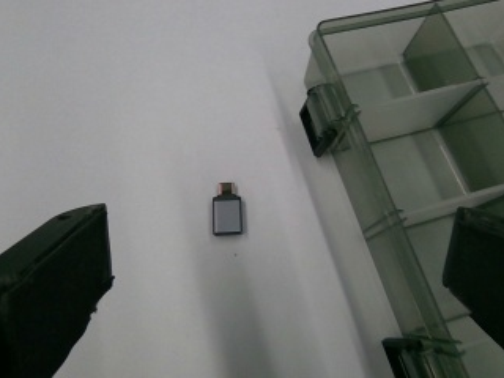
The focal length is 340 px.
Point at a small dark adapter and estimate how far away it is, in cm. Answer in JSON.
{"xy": [227, 202], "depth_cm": 17.1}
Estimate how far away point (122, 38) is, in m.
0.212
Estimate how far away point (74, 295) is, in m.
0.072
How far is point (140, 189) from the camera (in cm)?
17.8
